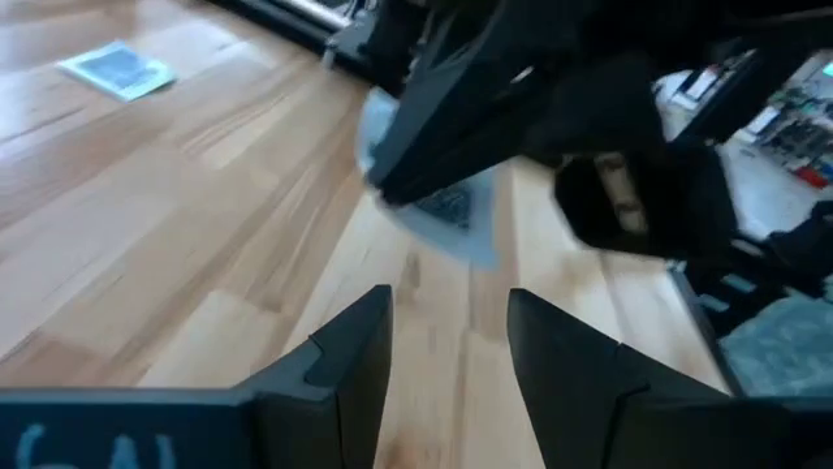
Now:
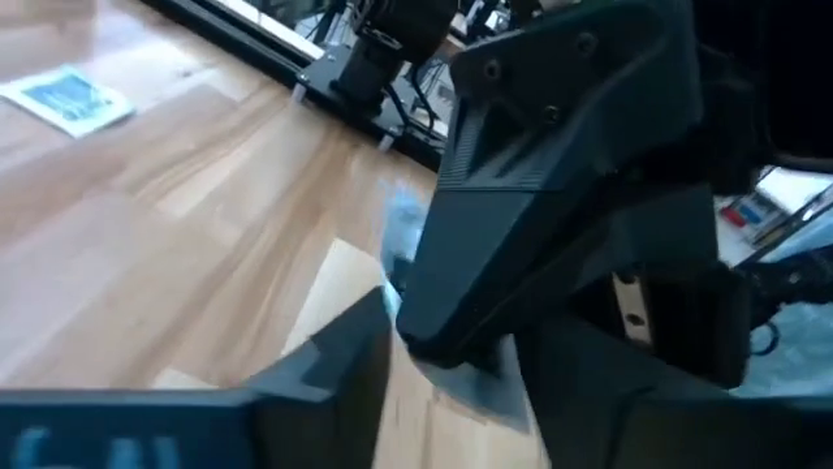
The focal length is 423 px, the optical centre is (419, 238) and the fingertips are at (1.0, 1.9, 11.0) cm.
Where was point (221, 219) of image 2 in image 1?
[261, 168]
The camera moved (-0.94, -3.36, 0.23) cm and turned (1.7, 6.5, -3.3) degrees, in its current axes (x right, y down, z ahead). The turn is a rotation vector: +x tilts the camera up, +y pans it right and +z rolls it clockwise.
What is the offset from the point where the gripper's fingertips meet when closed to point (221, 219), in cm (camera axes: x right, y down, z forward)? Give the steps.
Match in image 1: (261, 168)
Lens distortion: small
With the camera's turn undone = (261, 168) rotated by (-1.7, -6.5, 3.3) degrees = (209, 167)
Disparity in y = 167 - 219 = -52 px
Pixels from centre = 167 - 238 = -71 px
Depth = (focal length * move down - pixels from centre * move ahead) / disparity = (423 * (-3.36) - (-71) * 0.23) / (-52) = (-1421.28 - (-16.33)) / (-52) = -1404.95 / (-52) = 27.0 cm
Right of the camera = (x - centre x) * depth / focal length = (221 - 419) * 27.0 / 423 = -12.6 cm
Down from the camera = (y - centre y) * depth / focal length = (219 - 238) * 27.0 / 423 = -1.2 cm
From the fingertips = (right, down, depth) - fingertips = (-12.6, -1.2, 27.0) - (1.0, 1.9, 11.0) = (-13.6, -3.1, 16.0) cm
Between the fingers? no
